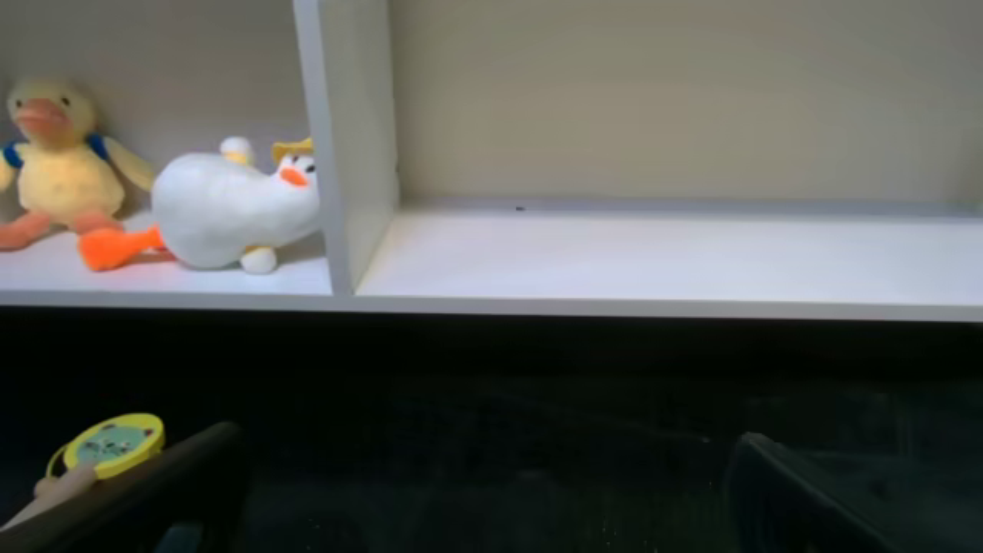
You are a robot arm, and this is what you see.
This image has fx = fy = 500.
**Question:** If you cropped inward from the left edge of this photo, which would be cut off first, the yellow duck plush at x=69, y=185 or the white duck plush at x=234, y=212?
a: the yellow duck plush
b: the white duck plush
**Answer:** a

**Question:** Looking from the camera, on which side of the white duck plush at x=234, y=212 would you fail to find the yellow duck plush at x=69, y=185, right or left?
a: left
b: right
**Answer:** b

